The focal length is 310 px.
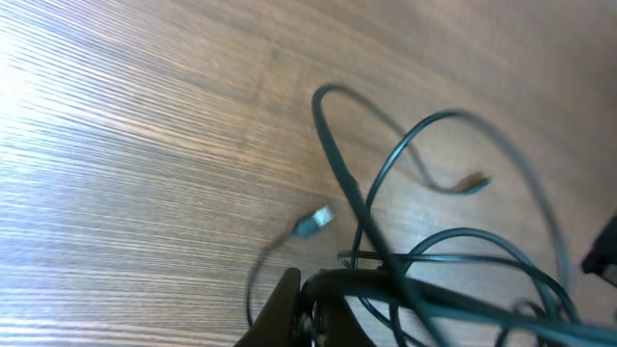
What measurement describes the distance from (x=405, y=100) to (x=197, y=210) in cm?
21.8

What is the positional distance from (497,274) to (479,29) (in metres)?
0.288

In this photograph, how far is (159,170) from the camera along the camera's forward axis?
21.3 cm

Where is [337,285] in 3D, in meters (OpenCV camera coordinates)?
(0.007, 0.028, 0.078)

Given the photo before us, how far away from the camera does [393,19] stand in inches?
11.86

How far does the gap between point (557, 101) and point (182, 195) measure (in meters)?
0.490

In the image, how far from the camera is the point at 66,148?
190 millimetres

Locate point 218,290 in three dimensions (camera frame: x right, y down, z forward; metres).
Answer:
(-0.067, 0.086, 0.230)

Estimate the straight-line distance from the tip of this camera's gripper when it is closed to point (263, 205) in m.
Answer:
0.154

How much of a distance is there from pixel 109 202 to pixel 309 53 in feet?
0.614

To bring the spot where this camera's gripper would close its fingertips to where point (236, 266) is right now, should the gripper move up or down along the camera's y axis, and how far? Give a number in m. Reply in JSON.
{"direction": "down", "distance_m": 0.036}

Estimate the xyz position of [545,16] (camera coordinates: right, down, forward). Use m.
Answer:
(0.313, -0.209, 0.410)

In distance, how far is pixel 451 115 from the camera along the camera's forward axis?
13.21 inches

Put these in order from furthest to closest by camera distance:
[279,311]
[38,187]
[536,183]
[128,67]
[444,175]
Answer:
[536,183] → [444,175] → [128,67] → [38,187] → [279,311]

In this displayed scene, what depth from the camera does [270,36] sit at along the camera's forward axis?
0.248 meters

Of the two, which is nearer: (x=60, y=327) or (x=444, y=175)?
(x=60, y=327)

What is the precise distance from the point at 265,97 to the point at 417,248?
8.23 inches

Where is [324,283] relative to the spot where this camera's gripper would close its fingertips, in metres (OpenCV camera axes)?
(0.005, -0.006, -0.015)

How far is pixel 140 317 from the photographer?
0.683 feet

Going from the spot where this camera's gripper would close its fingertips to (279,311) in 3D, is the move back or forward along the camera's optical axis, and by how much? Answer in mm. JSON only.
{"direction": "back", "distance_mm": 29}

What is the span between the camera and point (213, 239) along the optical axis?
0.229m

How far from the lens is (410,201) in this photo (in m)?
0.310

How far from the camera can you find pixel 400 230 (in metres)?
0.305

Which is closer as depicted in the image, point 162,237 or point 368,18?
point 162,237

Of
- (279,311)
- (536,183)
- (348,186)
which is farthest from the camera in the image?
(536,183)

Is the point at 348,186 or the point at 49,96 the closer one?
the point at 49,96

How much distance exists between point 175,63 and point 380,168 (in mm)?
191
